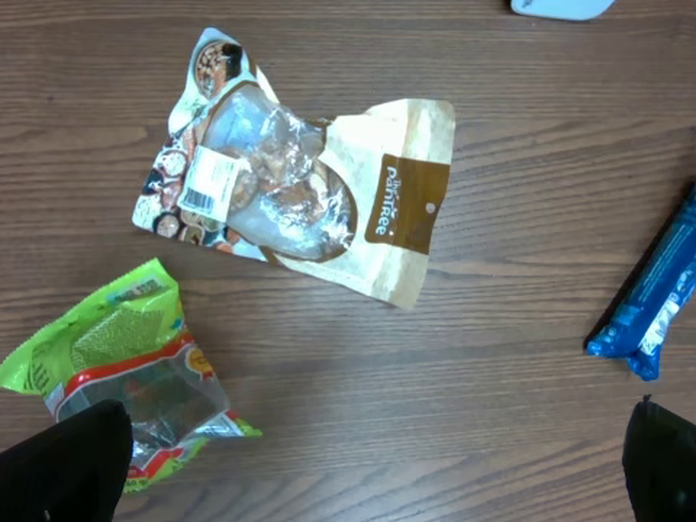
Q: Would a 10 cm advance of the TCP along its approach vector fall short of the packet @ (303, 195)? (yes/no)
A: Yes
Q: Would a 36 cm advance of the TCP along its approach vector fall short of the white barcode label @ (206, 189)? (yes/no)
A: No
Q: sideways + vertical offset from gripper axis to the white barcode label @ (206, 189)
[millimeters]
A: Left by 120 mm / down by 30 mm
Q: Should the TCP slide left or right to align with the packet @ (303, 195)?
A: Left
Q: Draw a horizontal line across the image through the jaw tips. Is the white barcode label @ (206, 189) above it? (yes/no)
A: Yes
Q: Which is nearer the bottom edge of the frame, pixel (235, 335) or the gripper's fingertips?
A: The gripper's fingertips
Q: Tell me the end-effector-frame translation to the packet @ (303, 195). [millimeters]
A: Left by 51 mm / down by 38 mm / forward by 270 mm
